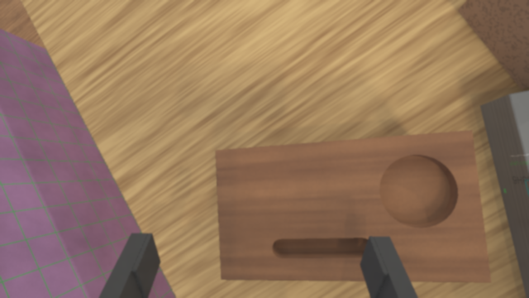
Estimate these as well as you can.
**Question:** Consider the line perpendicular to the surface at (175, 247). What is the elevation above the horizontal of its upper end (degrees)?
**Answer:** roughly 90 degrees

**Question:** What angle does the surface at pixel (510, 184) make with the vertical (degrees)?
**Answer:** roughly 0 degrees

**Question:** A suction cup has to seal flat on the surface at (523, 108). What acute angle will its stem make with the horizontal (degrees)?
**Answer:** roughly 90 degrees

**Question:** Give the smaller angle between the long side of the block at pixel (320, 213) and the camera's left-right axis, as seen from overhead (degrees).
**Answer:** roughly 4 degrees

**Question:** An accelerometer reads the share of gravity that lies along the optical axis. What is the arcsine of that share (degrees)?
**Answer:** roughly 79 degrees

